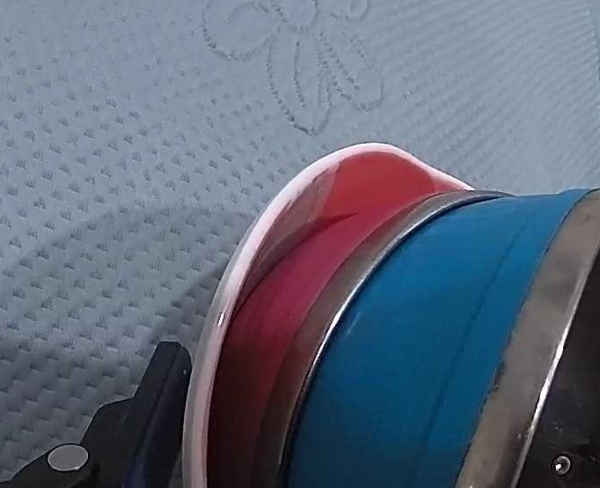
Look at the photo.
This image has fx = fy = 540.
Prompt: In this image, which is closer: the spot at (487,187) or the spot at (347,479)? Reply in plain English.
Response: The spot at (347,479) is nearer.

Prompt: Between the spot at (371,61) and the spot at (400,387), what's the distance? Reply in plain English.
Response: The distance is about 175 mm.

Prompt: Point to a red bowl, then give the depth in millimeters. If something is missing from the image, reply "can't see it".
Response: (289,326), 98 mm

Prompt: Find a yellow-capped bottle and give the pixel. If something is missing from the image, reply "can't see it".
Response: can't see it

